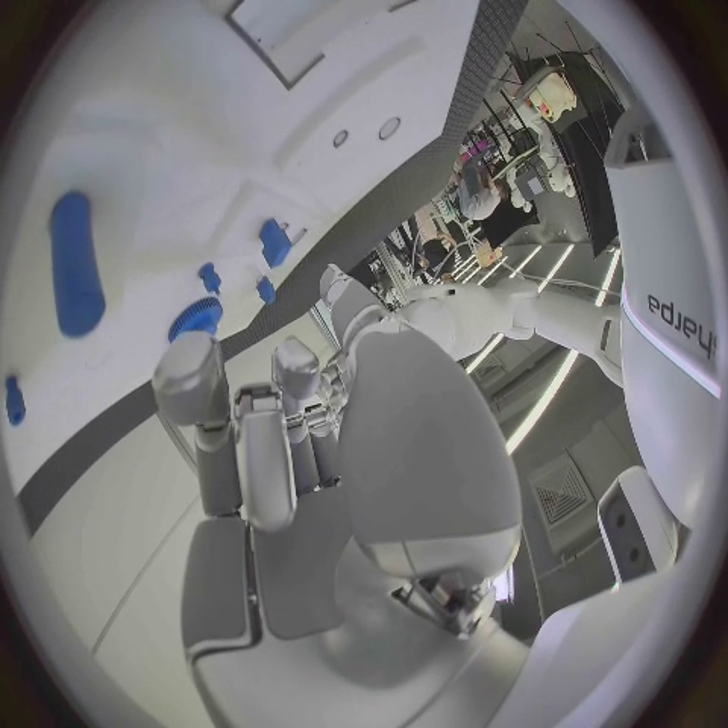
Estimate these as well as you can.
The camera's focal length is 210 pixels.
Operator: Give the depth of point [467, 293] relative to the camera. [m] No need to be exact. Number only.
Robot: 0.29
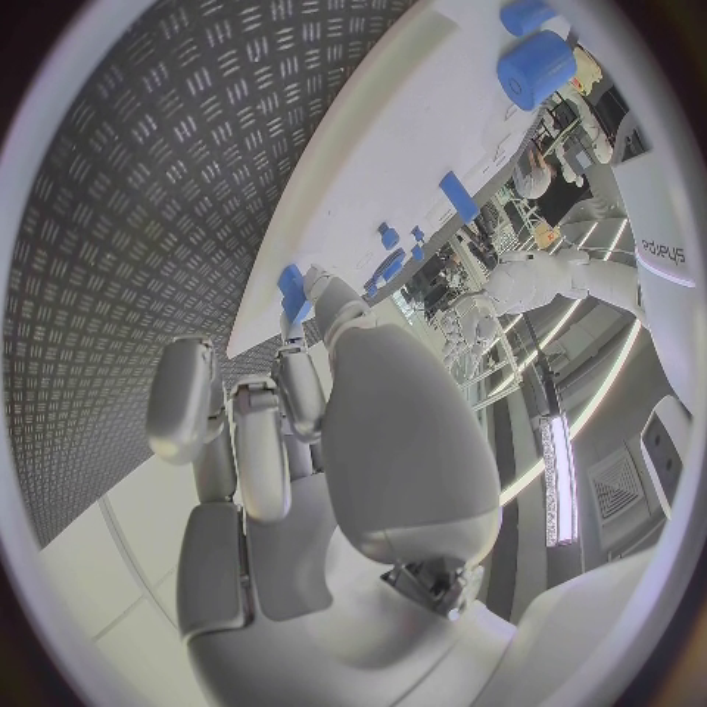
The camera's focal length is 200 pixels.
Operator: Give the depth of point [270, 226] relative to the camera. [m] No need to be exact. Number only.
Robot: 0.09
